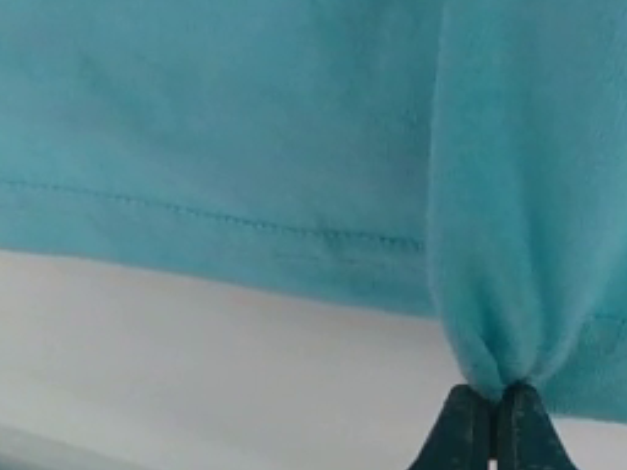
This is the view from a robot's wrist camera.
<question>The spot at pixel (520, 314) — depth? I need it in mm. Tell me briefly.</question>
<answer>Looks like 140 millimeters.</answer>
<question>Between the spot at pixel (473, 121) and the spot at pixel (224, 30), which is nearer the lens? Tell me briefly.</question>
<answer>Should be the spot at pixel (473, 121).</answer>
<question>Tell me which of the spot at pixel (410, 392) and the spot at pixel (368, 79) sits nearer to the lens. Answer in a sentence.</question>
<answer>The spot at pixel (368, 79) is nearer the lens.</answer>
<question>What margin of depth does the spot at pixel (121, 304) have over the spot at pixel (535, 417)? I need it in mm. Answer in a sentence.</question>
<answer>It's 99 millimeters farther away.</answer>
